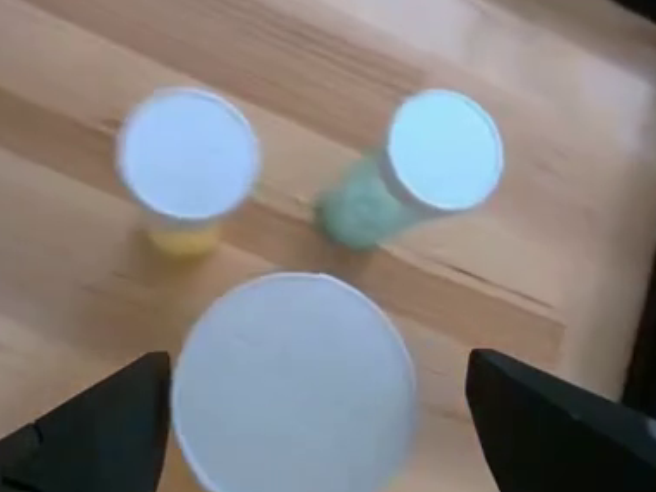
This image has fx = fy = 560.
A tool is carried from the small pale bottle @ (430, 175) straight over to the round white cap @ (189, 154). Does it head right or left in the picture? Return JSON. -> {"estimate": "left"}
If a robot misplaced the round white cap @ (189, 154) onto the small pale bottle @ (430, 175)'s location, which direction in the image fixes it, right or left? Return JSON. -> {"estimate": "left"}
